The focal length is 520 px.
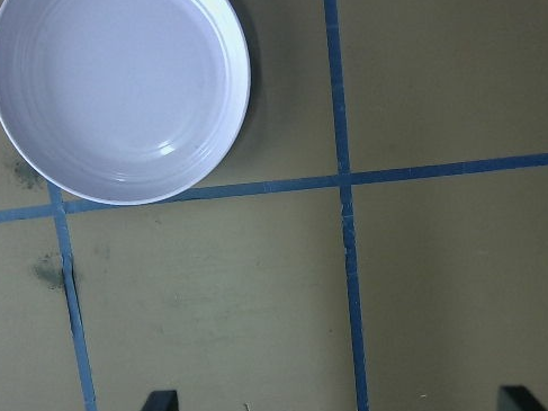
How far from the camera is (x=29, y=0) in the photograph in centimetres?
40.0

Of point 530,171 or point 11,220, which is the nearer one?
point 530,171

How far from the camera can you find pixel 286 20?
1.345 ft

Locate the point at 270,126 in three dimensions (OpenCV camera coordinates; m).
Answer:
(-0.003, -0.064, 0.423)

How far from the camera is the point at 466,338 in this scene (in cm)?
44.2

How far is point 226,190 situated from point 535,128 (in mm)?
256

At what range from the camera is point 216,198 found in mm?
434

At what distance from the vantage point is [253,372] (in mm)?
456

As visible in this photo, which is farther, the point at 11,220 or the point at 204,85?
the point at 11,220

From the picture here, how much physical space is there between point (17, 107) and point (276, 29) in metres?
0.210

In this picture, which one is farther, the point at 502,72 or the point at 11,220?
the point at 11,220

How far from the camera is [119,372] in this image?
46.2 centimetres

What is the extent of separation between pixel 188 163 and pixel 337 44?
0.151 m

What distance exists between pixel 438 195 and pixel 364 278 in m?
0.093

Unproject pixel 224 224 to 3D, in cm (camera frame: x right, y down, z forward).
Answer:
(-4.1, 1.6, 43.7)

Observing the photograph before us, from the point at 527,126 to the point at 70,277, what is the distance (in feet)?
1.313

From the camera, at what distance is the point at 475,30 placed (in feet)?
1.325

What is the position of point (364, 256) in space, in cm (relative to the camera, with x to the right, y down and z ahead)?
(7.6, 4.3, 43.6)

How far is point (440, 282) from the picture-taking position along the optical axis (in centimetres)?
43.5

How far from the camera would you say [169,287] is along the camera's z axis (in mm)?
448

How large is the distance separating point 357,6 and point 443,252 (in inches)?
8.35
